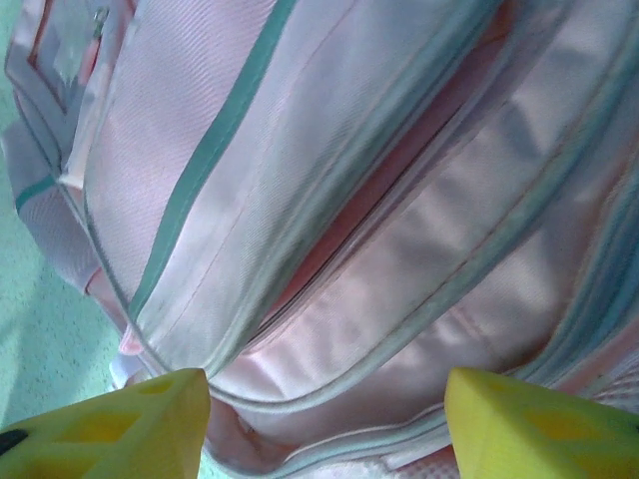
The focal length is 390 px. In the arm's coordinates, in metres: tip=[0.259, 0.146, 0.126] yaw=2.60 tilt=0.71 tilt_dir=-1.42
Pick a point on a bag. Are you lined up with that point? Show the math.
Bag: pixel (314, 273)
Spot straight below the gripper: (391, 352)
Error right in the picture ≈ -0.025 m
Error up in the picture ≈ 0.027 m
Picture right, in the arm's axes = (cos(yaw), sin(yaw)) = (cos(2.60), sin(2.60)) = (-0.857, 0.516)
Picture up, in the arm's axes = (-sin(yaw), cos(yaw)) = (-0.516, -0.857)
Move = error right · picture right + error up · picture up = -0.025 · (-0.857, 0.516) + 0.027 · (-0.516, -0.857) = (0.007, -0.036) m
Goal = tip + move = (0.259, 0.146) + (0.007, -0.036) = (0.266, 0.110) m
Distance to move = √(0.007² + (-0.036)²) = 0.037 m
Lined up (within 0.02 m)? 0.037 ≥ 0.02, so no
